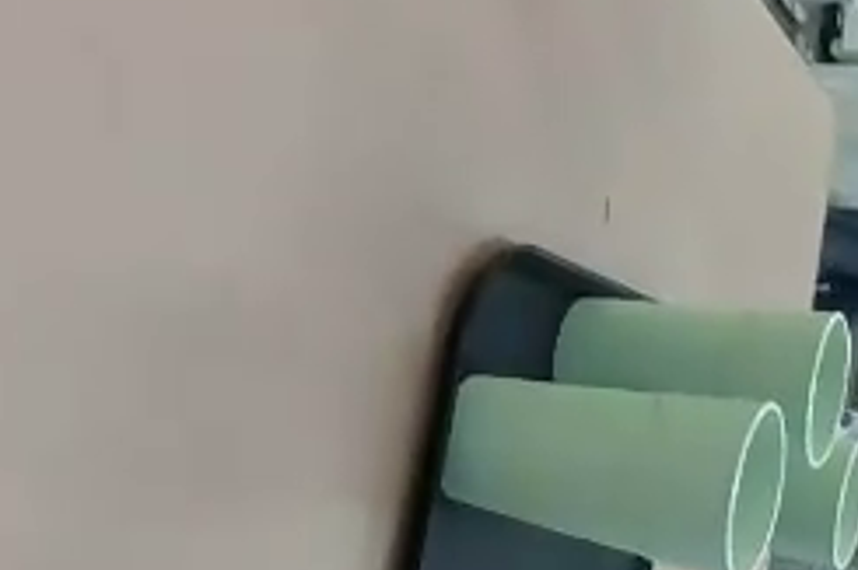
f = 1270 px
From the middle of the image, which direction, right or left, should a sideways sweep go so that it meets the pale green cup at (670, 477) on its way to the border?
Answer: right
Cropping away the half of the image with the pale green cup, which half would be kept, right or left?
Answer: left
